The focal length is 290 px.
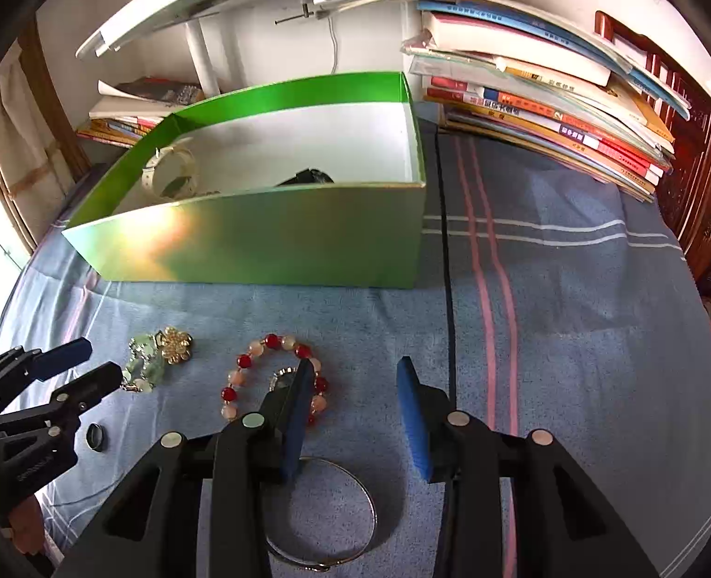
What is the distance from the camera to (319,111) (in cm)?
25.7

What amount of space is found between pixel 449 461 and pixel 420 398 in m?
0.03

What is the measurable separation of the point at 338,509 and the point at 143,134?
583 mm

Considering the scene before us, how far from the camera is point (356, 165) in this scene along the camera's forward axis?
242 mm

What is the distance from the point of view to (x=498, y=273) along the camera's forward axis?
0.530ft

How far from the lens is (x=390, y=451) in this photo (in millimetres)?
117

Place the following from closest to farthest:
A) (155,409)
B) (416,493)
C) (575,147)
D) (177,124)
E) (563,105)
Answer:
(416,493) → (155,409) → (563,105) → (575,147) → (177,124)

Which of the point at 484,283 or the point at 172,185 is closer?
the point at 484,283

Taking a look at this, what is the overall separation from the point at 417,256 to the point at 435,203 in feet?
0.28

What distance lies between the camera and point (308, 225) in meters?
0.13

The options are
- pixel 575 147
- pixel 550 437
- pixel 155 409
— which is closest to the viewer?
pixel 550 437

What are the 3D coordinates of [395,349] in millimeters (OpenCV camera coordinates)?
(21, 32, 146)

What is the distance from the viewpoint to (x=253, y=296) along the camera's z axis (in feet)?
0.57

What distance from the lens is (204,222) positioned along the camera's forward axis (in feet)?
0.42

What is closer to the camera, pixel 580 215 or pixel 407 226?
pixel 407 226

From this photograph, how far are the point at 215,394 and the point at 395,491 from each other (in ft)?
0.35

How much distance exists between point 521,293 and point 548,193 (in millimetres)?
114

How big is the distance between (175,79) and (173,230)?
551 millimetres

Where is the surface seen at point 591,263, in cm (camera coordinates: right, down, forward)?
(17.4, -2.0, 15.7)

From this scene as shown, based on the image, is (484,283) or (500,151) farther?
(500,151)

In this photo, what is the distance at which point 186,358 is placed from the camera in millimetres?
149

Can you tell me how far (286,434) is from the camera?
2.79 inches

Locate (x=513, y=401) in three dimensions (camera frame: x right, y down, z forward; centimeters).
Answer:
(8.0, 5.7, 12.1)
